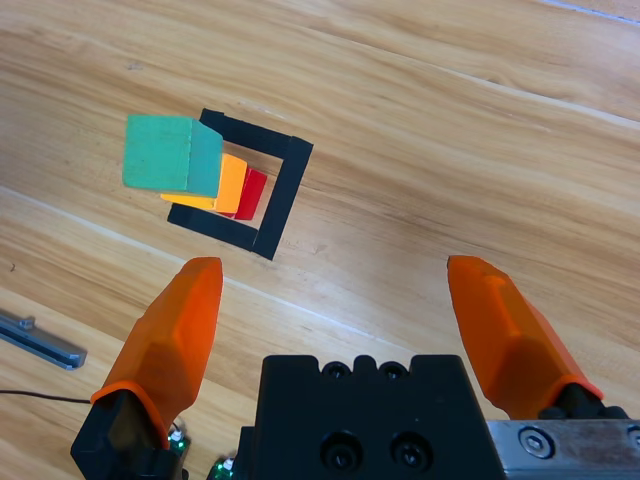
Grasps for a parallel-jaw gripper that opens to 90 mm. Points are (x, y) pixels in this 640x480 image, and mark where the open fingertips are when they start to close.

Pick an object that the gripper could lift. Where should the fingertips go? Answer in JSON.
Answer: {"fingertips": [[177, 99], [193, 227]]}

